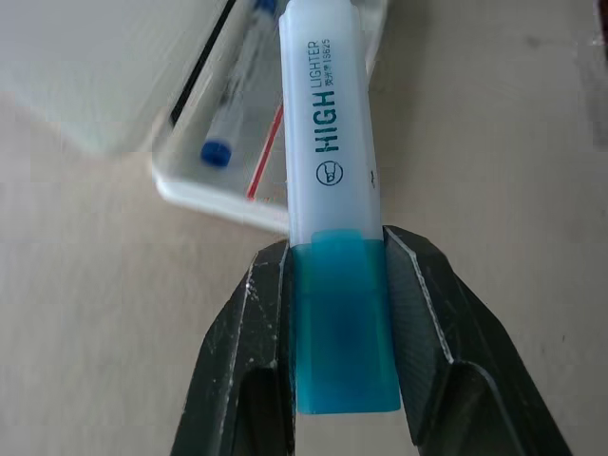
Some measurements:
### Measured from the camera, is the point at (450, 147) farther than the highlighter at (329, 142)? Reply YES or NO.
YES

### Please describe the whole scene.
Two black gripper jaws hold a white and blue highlighter above a plain greyish surface. Behind it is an open white case with a blue-ended pen and a thin red item inside. Part of another object shows at the right edge.

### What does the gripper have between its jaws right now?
The gripper is holding a highlighter with a white part and a translucent blue part.

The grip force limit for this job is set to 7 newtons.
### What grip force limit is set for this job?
The grip force limit is 7 newtons.

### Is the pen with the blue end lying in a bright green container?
No, the container is white.

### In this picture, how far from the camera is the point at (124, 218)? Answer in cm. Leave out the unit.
16.6

